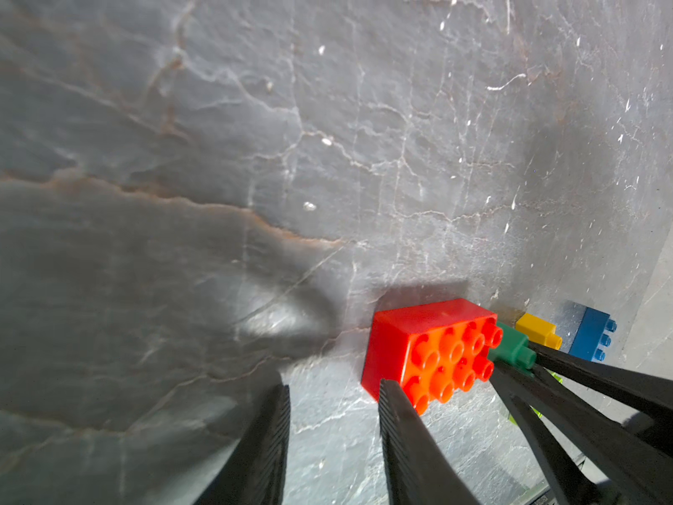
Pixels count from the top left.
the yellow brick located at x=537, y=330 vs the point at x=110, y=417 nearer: The point at x=110, y=417.
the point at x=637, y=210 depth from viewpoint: 35 centimetres.
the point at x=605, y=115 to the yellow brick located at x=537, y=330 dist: 16 centimetres.
